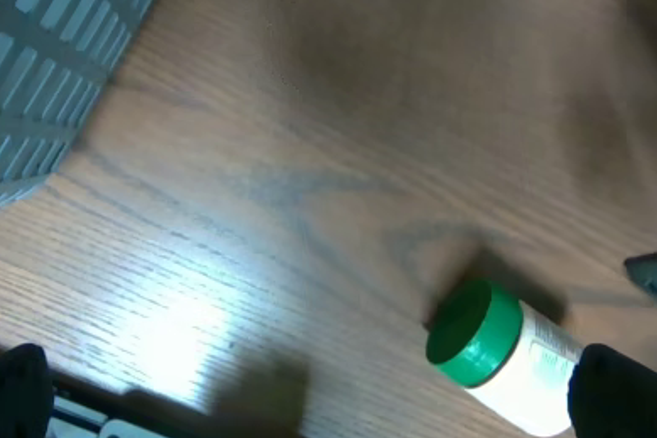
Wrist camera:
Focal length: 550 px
Q1. If a plan requires the green ribbed lid to be right of the gripper in the camera view, is that requirement met?
A1. yes

Q2. Starting from the centre of the picture, which direction leads toward the green ribbed lid, left or right?
A2. right

